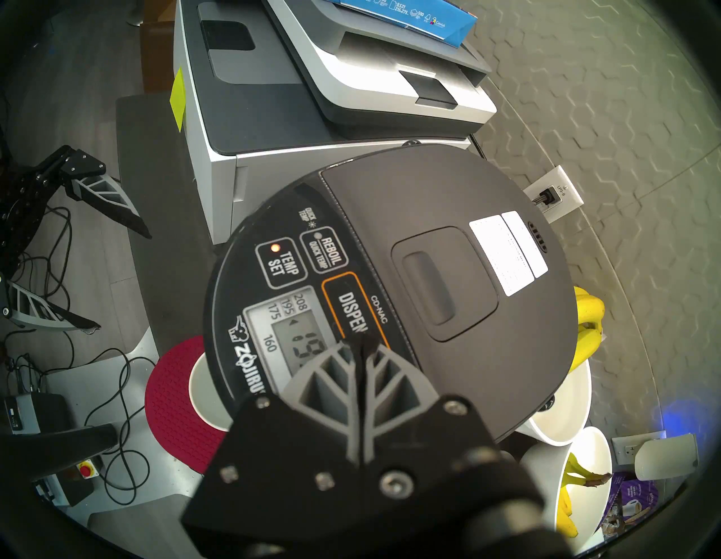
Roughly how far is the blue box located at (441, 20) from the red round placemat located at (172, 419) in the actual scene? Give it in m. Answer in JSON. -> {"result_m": 0.603}
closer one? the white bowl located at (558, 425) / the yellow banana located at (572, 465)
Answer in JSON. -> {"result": "yellow banana"}
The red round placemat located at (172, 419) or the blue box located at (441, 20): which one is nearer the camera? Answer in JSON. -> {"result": "blue box"}
